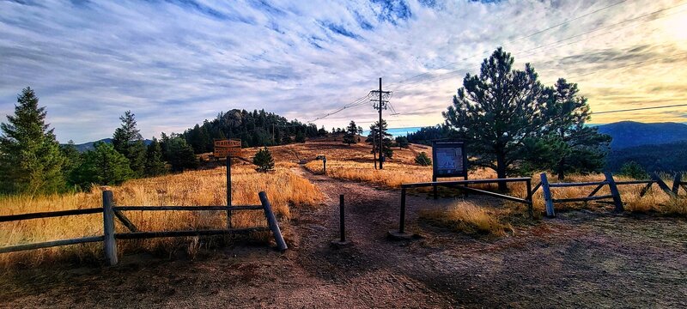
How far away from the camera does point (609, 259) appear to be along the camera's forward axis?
4824mm

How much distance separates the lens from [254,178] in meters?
17.4

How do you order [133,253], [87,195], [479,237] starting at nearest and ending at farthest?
1. [133,253]
2. [479,237]
3. [87,195]

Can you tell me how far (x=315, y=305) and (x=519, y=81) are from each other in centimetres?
1284

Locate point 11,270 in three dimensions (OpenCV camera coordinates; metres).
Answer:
(-5.35, 1.87, 4.47)

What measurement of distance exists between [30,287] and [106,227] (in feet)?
3.72

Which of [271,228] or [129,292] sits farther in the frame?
[271,228]

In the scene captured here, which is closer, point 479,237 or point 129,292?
point 129,292

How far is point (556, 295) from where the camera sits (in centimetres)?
375

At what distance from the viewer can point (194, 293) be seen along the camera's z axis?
398 cm

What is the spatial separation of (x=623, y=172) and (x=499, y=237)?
97.2 feet

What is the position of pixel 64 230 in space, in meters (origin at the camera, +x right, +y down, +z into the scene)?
(-5.82, 1.59, 5.79)

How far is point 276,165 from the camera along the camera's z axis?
38.7 metres

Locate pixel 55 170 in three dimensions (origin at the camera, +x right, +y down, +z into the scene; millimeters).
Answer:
(-30120, 1661, 29000)

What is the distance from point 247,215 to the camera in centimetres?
733

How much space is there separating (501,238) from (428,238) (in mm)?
1564

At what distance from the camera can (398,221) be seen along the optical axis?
791 cm

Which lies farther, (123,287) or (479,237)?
(479,237)

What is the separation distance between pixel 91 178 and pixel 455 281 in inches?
1244

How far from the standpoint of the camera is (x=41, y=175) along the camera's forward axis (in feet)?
89.8

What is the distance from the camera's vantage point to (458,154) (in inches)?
472

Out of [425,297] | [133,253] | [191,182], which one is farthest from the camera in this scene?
[191,182]

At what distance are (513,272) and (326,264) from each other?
10.3 ft
